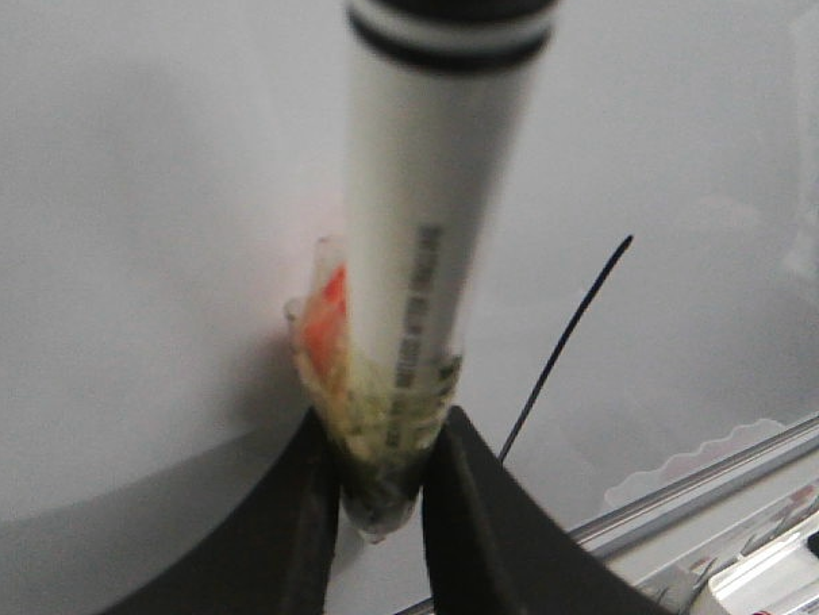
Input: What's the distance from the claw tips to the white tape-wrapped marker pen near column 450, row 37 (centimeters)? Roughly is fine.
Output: about 7 centimeters
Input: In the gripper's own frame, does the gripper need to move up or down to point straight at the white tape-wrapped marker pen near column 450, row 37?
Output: up
